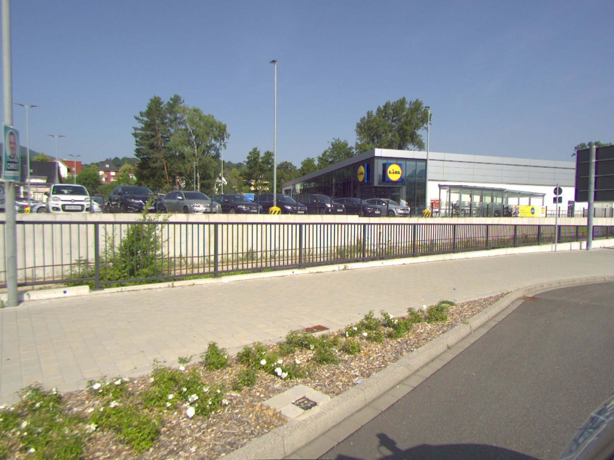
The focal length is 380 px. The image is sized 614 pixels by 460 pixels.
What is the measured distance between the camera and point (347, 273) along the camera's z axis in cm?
1017

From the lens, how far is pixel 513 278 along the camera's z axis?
1013cm

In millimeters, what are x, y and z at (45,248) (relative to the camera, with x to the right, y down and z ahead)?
(-9458, 663, 13529)

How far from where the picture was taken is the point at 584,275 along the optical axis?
11.4 m

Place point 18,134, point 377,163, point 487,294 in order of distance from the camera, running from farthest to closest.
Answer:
point 377,163 → point 487,294 → point 18,134

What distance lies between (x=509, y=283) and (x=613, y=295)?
2.03 m

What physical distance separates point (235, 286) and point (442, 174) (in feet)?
129

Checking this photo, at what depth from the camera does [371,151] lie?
133 ft

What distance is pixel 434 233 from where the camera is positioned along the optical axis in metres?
28.6

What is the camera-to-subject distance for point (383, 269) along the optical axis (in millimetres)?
10983

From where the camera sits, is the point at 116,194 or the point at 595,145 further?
the point at 595,145

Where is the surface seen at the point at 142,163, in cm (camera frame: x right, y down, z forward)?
(-3443, -1344, 7859)

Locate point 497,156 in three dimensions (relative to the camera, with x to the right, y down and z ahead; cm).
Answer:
(2223, -827, 4499)

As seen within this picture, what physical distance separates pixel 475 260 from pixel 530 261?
77.9 inches

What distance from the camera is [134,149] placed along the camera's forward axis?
75668 mm

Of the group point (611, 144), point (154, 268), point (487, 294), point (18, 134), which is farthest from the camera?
point (611, 144)

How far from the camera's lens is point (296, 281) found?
29.2ft

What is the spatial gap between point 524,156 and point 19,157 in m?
51.2

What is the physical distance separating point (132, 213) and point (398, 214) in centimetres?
1743

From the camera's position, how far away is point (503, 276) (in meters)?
10.5

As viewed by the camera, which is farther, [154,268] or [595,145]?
[595,145]

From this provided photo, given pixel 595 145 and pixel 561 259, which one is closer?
pixel 561 259

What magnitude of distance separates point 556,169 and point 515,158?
21.8ft
